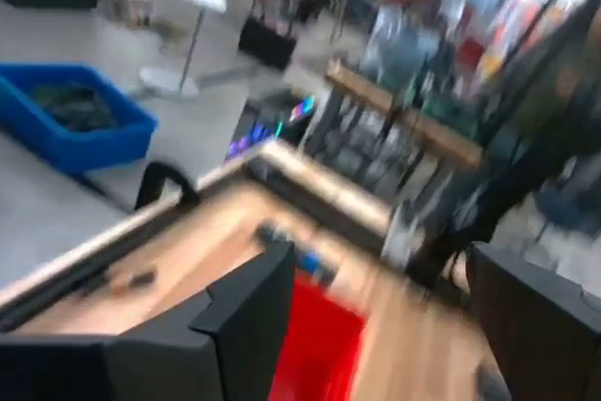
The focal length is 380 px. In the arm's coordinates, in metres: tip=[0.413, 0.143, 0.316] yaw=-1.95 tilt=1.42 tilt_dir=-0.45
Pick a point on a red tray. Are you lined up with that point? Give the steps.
Red tray: pixel (317, 365)
Spot straight below the gripper: below the picture
Offset right in the picture ≈ 0.090 m
Offset up in the picture ≈ 0.194 m
Picture right, in the arm's axes = (cos(yaw), sin(yaw)) = (cos(-1.95), sin(-1.95)) = (-0.370, -0.929)
Picture up, in the arm's axes = (-sin(yaw), cos(yaw)) = (0.929, -0.370)
Move = offset right × picture right + offset up × picture up = 0.090 × (-0.370, -0.929) + 0.194 × (0.929, -0.370) = (0.147, -0.155) m
Goal = tip + move = (0.413, 0.143) + (0.147, -0.155) = (0.560, -0.012) m
Length of the move = √(0.147² + (-0.155)²) = 0.214 m
Lined up (within 0.02 m)? 0.214 ≥ 0.02, so no
